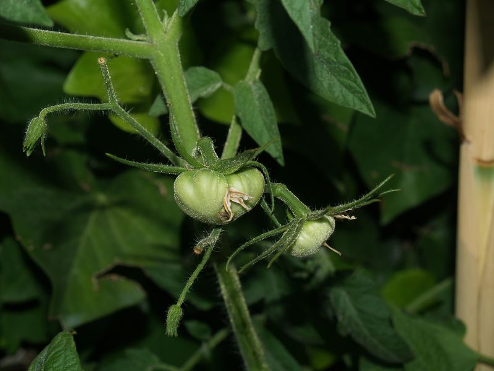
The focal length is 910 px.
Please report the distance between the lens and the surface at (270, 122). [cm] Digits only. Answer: 35.4
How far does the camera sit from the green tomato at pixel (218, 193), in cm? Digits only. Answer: 29.7
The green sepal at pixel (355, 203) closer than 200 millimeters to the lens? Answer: Nope
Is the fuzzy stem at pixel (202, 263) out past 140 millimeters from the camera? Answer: Yep
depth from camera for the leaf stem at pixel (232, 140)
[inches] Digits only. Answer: 14.2
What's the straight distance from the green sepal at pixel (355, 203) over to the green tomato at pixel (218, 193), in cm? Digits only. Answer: 4.9
